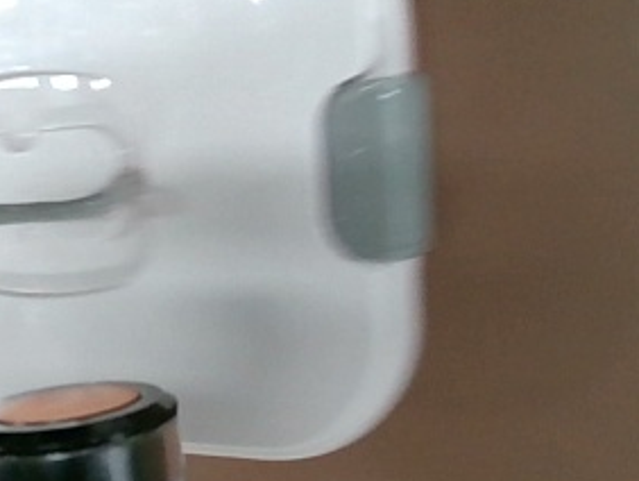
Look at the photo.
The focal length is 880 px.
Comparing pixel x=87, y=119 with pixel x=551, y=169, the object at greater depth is pixel x=551, y=169.
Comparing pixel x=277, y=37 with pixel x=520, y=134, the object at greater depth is pixel x=520, y=134.
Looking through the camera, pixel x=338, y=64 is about 32.3 centimeters away.
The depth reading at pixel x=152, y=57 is 34.4 centimeters.
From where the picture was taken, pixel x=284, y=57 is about 32.8 centimeters away.
